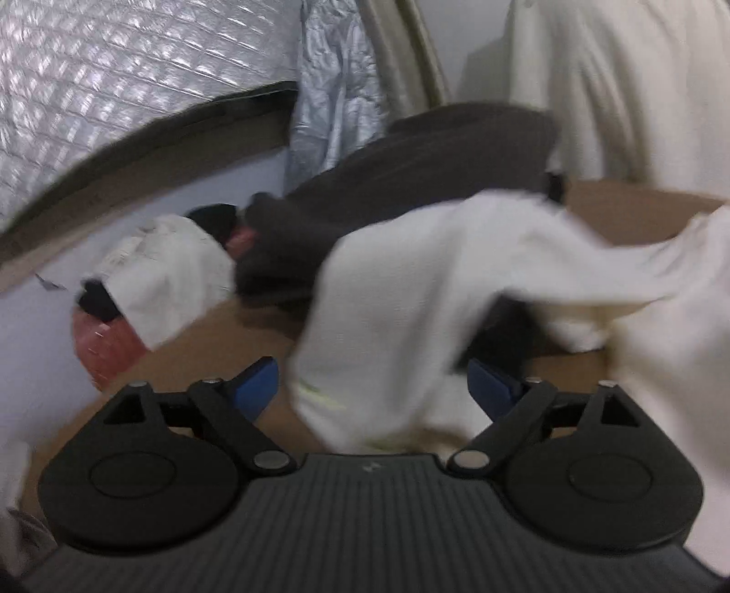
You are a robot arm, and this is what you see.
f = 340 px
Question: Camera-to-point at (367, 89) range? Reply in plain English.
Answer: It's about 0.96 m away.

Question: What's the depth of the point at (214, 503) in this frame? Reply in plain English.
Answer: That's 0.05 m.

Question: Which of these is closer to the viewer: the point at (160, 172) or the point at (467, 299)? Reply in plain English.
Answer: Closer: the point at (467, 299)

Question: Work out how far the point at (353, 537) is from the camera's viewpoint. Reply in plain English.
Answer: The point at (353, 537) sits about 0.04 m away.

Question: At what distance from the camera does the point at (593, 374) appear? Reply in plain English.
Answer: It's roughly 0.24 m from the lens.

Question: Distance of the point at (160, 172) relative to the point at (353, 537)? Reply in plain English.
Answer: Best guess: 0.87 m.

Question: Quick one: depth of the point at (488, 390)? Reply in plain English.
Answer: Estimated at 0.12 m.

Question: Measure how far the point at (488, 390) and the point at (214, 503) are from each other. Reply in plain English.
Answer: Just about 0.10 m.

